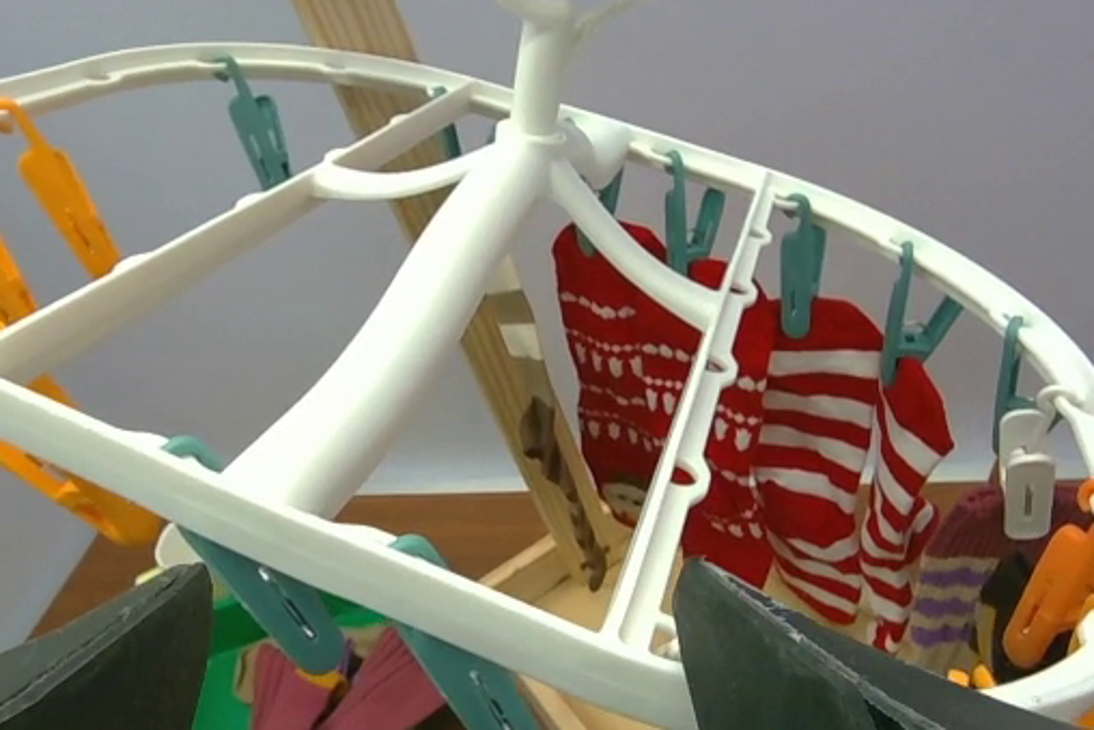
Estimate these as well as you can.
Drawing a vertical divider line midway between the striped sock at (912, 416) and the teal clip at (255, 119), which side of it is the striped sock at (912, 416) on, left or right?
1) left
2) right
2
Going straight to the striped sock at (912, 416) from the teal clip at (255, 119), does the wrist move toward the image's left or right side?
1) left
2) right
2
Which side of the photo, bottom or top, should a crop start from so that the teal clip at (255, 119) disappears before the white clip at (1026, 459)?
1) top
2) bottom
1
